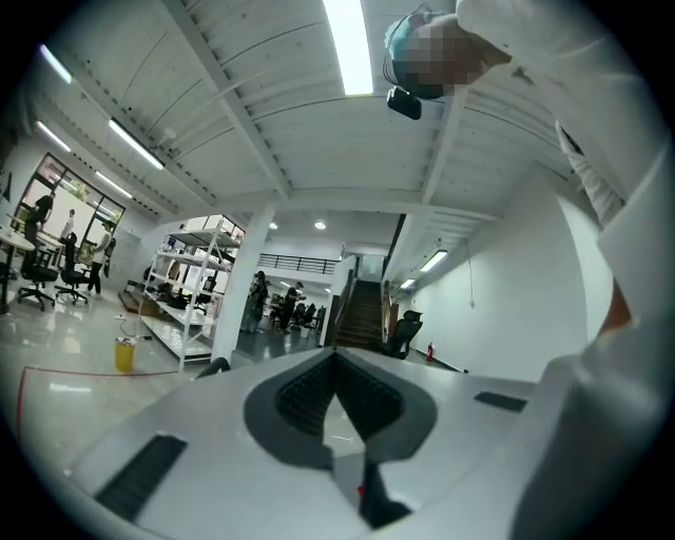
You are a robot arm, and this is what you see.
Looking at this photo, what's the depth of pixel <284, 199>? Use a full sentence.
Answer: Pixel <284, 199> lies at roughly 222.9cm from the camera.
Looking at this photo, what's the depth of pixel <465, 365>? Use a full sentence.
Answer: Pixel <465, 365> lies at roughly 204.3cm from the camera.
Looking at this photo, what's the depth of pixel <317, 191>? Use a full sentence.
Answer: Pixel <317, 191> lies at roughly 216.6cm from the camera.
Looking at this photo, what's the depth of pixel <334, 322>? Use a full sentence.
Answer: Pixel <334, 322> lies at roughly 356.1cm from the camera.
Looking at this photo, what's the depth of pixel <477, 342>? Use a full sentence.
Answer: Pixel <477, 342> lies at roughly 193.9cm from the camera.
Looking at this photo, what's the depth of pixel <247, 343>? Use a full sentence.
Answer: Pixel <247, 343> lies at roughly 242.1cm from the camera.
